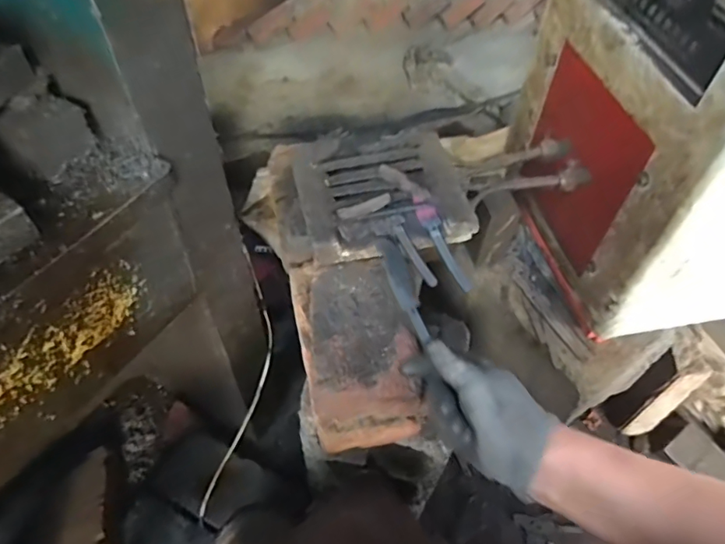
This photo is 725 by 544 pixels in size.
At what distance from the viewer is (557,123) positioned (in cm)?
66.6

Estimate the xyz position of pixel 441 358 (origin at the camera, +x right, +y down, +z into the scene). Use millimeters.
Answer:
(68, 75, 436)

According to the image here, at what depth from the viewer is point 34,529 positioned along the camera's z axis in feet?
2.902

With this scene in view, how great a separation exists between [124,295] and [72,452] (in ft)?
2.053

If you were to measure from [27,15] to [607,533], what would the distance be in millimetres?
574

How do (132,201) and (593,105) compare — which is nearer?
(132,201)

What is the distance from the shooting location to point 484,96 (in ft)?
4.402

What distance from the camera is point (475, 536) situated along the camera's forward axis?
855 millimetres

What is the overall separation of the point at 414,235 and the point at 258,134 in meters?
0.821

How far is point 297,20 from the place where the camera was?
128.0 cm

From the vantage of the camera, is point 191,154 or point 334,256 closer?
point 191,154

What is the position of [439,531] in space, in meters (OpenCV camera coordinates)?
(0.134, 0.449, 0.869)

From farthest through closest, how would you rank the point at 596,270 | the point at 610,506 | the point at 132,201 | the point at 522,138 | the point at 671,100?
the point at 522,138
the point at 596,270
the point at 671,100
the point at 132,201
the point at 610,506

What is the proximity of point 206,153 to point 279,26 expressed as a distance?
91.9cm

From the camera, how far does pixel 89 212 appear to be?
1.303 feet

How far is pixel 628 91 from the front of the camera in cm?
50.5

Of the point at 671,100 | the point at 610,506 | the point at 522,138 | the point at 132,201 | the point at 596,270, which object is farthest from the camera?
the point at 522,138

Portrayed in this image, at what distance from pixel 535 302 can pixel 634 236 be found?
19.8 cm

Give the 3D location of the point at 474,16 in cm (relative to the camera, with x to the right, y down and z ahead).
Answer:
(30.4, -68.7, 139.6)

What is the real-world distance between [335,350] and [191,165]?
8.84 inches

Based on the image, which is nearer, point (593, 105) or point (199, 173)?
point (199, 173)

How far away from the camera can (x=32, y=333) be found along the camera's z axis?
0.404 m

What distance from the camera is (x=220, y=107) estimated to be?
1277 millimetres
